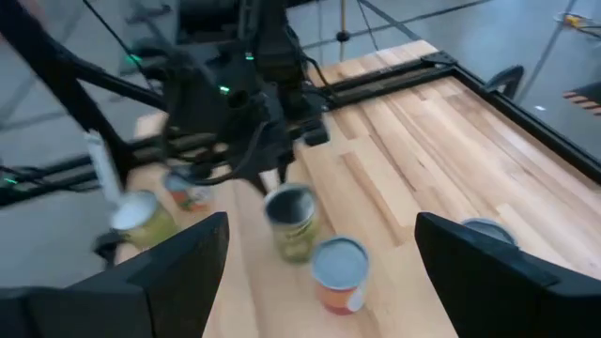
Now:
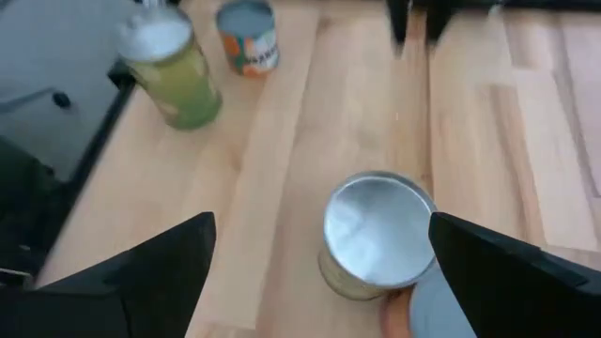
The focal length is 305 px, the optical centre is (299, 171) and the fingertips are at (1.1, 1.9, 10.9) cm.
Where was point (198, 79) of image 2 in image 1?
[167, 223]
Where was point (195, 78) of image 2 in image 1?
[166, 223]
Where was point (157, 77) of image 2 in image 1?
[143, 232]
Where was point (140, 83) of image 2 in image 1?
[129, 241]
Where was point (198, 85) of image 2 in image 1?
[169, 227]
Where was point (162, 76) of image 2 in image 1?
[147, 231]
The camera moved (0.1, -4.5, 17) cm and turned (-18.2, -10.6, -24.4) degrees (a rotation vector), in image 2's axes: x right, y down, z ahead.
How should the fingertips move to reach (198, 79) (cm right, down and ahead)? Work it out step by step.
In image 1: (167, 223)
Lens distortion: small
Without the rotation = (167, 223) rotated by (18.2, 10.6, 24.4) degrees = (237, 82)
Parallax in x = 237 - 198 = 39 px
Pixels from centre = 237 - 299 = -62 px
Depth = (focal length × move right - pixels from centre × move ahead) / parallax = (305 × 0.1 - (-62) × 17) / 39 = (30.5 - (-1054)) / 39 = 1084.5 / 39 = 27.8 cm
Right of the camera = (x - centre x) × depth / focal length = (198 - 299) × 27.8 / 305 = -9.2 cm
Down from the camera = (y - centre y) × depth / focal length = (79 - 171) × 27.8 / 305 = -8.4 cm
From the fingertips = (right, down, depth) - fingertips = (-9.2, -8.4, 27.8) - (1.1, 1.9, 10.9) = (-10.3, -10.3, 16.9) cm
Between the fingers? no
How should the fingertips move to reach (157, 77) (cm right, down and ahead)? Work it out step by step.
In image 1: (143, 232)
Lens distortion: small
Without the rotation = (143, 232) rotated by (18.2, 10.6, 24.4) degrees = (215, 81)
Parallax in x = 215 - 157 = 58 px
Pixels from centre = 215 - 299 = -84 px
Depth = (focal length × move right - pixels from centre × move ahead) / parallax = (305 × 0.1 - (-84) × 17) / 58 = (30.5 - (-1428)) / 58 = 1458.5 / 58 = 25.1 cm
Right of the camera = (x - centre x) × depth / focal length = (157 - 299) × 25.1 / 305 = -11.7 cm
Down from the camera = (y - centre y) × depth / focal length = (77 - 171) × 25.1 / 305 = -7.7 cm
From the fingertips = (right, down, depth) - fingertips = (-11.7, -7.7, 25.1) - (1.1, 1.9, 10.9) = (-12.8, -9.6, 14.2) cm
Between the fingers? no
